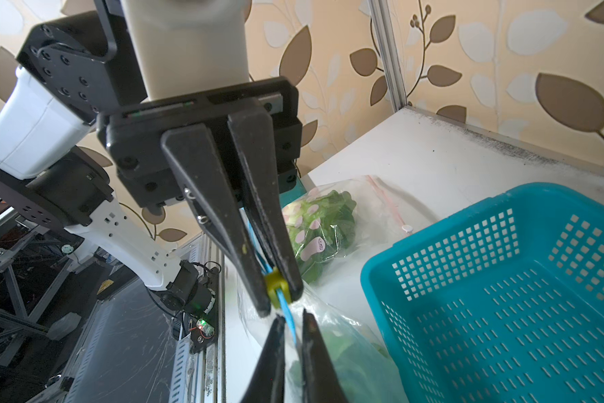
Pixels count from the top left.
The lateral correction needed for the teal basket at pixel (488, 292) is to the right.
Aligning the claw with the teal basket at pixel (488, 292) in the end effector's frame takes 28.0 centimetres to the right and 16.6 centimetres down.
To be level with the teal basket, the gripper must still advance 17.4 centimetres.
